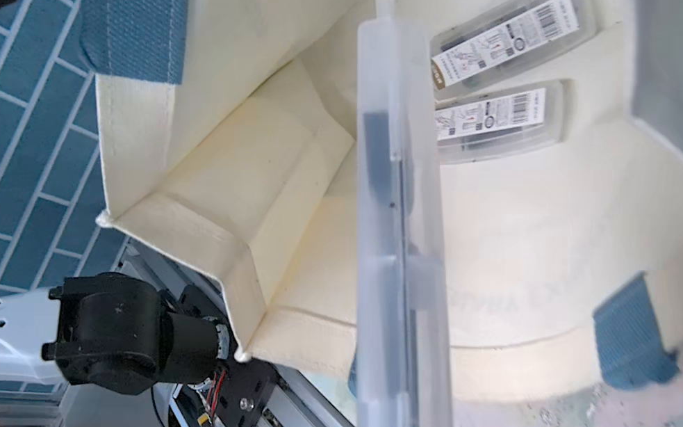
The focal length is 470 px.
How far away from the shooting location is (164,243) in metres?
0.270

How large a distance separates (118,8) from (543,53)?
0.261 metres

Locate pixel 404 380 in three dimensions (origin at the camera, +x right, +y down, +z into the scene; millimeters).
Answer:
(12, 29, 83)

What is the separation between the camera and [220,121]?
0.312 meters

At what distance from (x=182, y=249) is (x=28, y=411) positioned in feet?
2.001

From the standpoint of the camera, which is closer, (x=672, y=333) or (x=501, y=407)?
(x=672, y=333)

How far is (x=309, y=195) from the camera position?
36.3 cm

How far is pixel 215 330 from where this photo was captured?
48.0cm

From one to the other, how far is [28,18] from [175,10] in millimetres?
499

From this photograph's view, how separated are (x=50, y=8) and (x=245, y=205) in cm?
47.0

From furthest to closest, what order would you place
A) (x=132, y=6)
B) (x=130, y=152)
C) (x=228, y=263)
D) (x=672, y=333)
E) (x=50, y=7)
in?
1. (x=50, y=7)
2. (x=228, y=263)
3. (x=130, y=152)
4. (x=132, y=6)
5. (x=672, y=333)

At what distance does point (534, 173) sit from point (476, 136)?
0.057 meters

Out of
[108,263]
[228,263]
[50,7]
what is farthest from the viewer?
[108,263]

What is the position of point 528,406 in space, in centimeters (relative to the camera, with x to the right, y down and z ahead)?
(11.9, 11.4, 27.8)

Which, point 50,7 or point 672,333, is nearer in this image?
point 672,333

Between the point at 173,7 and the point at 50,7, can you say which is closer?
the point at 173,7

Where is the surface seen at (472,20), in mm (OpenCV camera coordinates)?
(97, -130, 342)

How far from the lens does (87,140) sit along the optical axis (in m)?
0.682

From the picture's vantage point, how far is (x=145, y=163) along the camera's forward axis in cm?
25.8

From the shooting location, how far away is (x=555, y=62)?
32.0 centimetres

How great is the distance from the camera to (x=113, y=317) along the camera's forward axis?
1.279ft

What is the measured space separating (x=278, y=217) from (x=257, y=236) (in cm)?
2.5

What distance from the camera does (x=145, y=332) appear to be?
1.298ft
